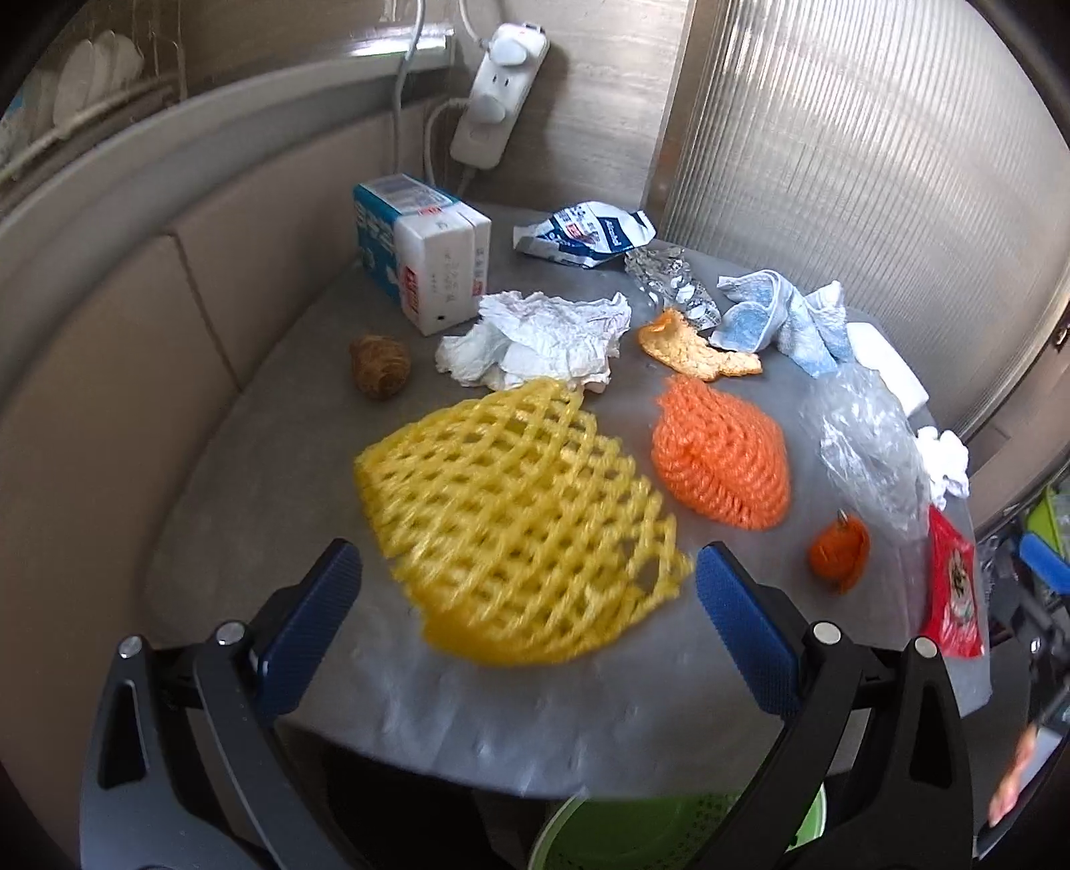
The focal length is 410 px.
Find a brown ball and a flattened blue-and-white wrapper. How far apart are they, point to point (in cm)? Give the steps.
Brown ball: at (380, 367), depth ≈ 17.7 cm
Flattened blue-and-white wrapper: at (582, 235), depth ≈ 26.5 cm
Difference across the image ≈ 15.2 cm
Depth difference = 26.5 − 17.7 = 8.8 cm
Straight-line distance = √(difference across the image² + depth difference²) = √(15.2² + 8.8²) = 17.6 cm
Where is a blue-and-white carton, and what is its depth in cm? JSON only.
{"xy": [422, 251], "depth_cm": 18.0}
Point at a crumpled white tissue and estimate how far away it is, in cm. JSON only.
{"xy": [536, 338], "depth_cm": 17.8}
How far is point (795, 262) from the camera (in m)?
0.388
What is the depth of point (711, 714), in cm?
12.2
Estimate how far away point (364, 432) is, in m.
0.180
